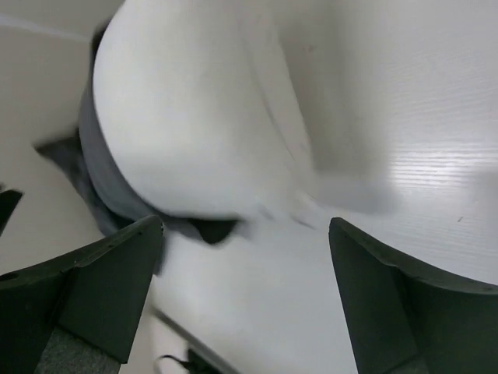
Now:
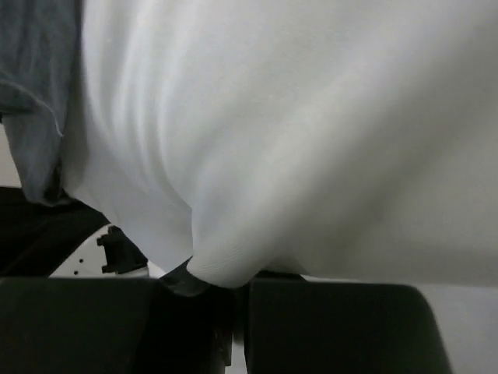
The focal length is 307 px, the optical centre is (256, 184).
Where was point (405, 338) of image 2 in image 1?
on the gripper
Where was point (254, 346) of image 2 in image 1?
on the gripper
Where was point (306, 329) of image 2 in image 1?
on the gripper
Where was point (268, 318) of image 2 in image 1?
on the gripper
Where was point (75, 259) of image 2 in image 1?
out of view
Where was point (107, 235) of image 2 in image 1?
out of view
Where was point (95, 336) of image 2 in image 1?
on the gripper
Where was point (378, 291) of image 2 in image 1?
on the gripper
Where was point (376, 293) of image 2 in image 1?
on the gripper
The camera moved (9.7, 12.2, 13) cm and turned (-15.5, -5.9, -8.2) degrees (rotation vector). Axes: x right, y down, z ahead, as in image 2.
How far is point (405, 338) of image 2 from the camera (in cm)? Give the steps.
Match in image 1: it moves with the camera, so can't triangulate
Depth ≈ 3.0 cm
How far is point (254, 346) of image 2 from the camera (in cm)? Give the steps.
Match in image 1: it moves with the camera, so can't triangulate
Depth ≈ 3.0 cm
